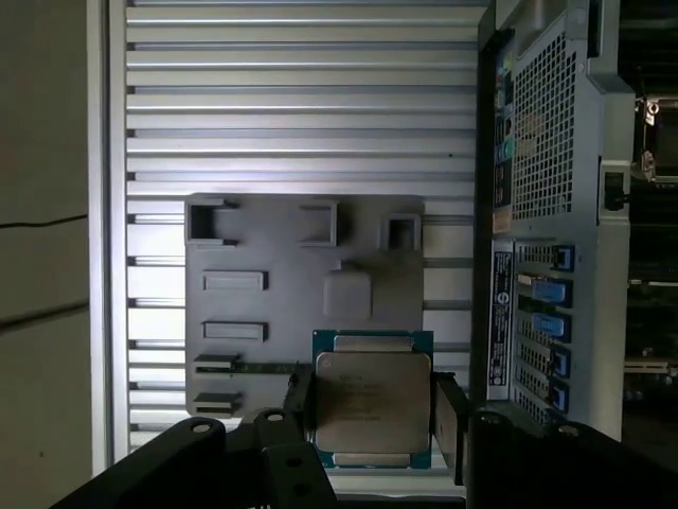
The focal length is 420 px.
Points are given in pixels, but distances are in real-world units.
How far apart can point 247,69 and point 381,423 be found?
0.342 m

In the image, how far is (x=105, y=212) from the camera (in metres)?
0.392

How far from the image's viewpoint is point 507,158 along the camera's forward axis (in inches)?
13.14

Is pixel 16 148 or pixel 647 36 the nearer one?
pixel 647 36

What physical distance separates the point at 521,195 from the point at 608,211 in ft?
0.313

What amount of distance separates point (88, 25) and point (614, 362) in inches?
19.40

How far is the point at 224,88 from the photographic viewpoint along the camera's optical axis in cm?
38.4

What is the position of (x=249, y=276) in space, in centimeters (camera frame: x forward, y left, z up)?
(37.3, 8.1, -1.5)

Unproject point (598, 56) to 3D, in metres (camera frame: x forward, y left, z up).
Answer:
(0.225, -0.140, 0.110)

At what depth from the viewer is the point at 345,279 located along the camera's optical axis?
0.244 meters

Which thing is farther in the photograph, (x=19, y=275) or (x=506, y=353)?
(x=19, y=275)

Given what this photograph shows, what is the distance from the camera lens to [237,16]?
0.381 m

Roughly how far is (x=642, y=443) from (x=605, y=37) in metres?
0.333

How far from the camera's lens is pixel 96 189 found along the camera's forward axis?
38.8 cm

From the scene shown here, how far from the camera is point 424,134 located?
1.252ft

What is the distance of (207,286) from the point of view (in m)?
0.376

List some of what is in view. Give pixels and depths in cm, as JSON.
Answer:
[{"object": "flat square silver-faced cpu", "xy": [374, 396], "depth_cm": 15.6}, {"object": "grey plastic fixture plate", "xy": [286, 310], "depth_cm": 38.4}]
